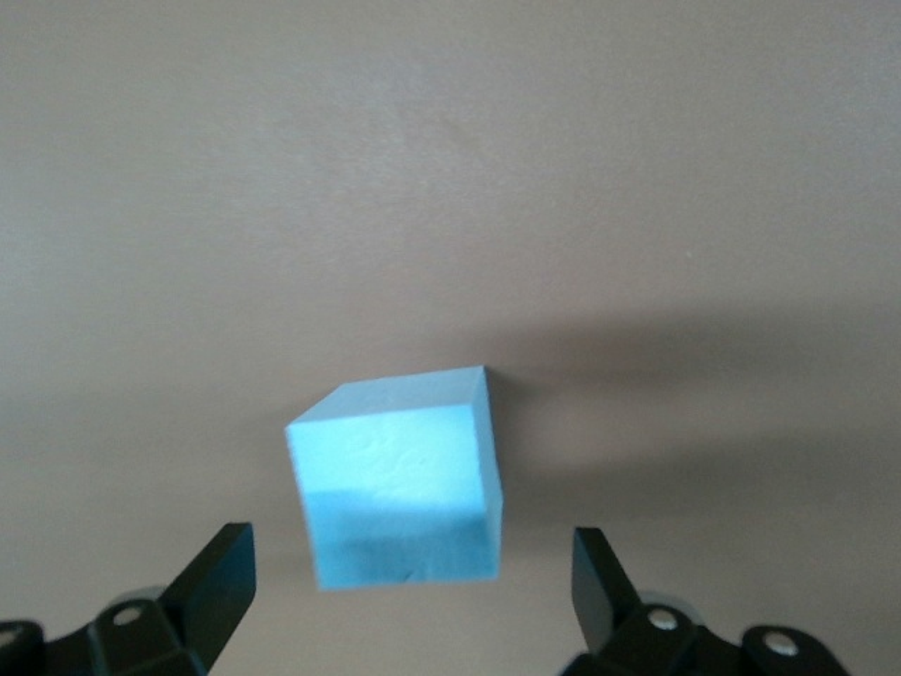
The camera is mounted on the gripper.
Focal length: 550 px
Is the gap between the fingertips and the sky-blue block smaller than 50 mm? True or false? true
